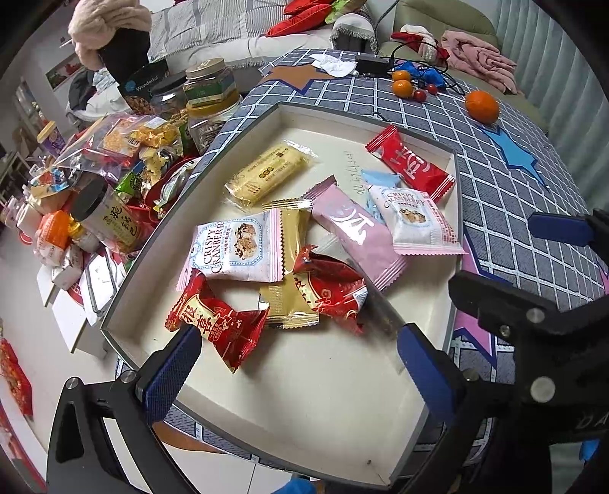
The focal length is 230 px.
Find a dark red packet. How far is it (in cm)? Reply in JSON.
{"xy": [333, 288], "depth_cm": 12.7}
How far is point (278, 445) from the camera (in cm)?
10.5
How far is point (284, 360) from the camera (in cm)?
13.8
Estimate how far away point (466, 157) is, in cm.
22.7
